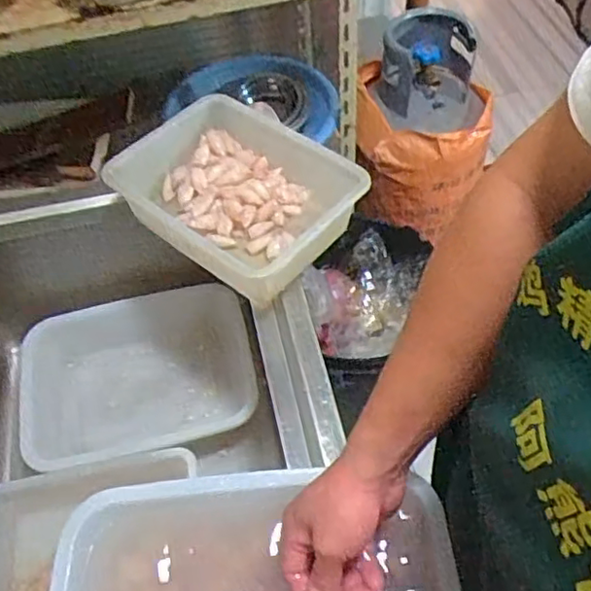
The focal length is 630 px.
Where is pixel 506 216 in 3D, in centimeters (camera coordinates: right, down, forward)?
(13.1, -4.9, 39.1)

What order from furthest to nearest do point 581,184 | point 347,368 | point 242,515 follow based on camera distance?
point 347,368, point 242,515, point 581,184

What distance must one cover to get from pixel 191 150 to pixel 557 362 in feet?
2.129

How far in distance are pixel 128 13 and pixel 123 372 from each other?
0.530m

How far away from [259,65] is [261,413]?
2.360 ft

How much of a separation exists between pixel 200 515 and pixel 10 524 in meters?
0.388

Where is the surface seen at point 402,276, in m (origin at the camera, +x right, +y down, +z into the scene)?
(0.215, -0.038, 1.265)

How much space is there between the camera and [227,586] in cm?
56.4

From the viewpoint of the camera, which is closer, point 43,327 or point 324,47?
point 43,327

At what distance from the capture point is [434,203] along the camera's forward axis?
1.409 m

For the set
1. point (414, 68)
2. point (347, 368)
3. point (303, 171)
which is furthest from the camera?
point (414, 68)

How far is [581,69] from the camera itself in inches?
13.11

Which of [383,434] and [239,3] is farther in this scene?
[239,3]

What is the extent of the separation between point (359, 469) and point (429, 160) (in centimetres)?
95.8

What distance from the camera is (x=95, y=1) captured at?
885 millimetres

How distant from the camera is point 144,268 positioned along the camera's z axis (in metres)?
0.928

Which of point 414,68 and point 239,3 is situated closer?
point 239,3

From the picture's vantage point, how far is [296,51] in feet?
4.310

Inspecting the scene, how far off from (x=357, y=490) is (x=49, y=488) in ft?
1.683

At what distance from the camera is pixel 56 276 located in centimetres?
92.0

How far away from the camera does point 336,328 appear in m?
1.275

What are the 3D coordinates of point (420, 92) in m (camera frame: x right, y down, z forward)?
(0.256, -0.415, 1.292)

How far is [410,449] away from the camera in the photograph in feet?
1.593
